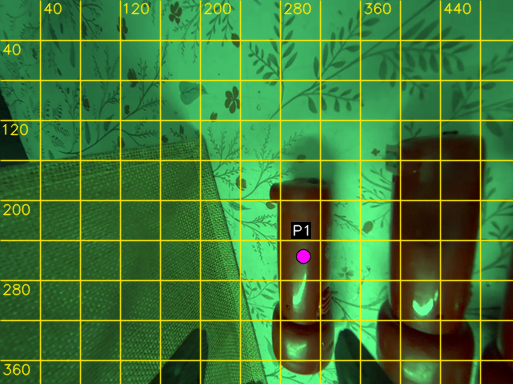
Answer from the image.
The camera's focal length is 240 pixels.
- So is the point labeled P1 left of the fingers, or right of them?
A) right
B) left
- A
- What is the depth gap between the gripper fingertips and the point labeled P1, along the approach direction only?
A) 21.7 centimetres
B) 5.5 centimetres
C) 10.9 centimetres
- B
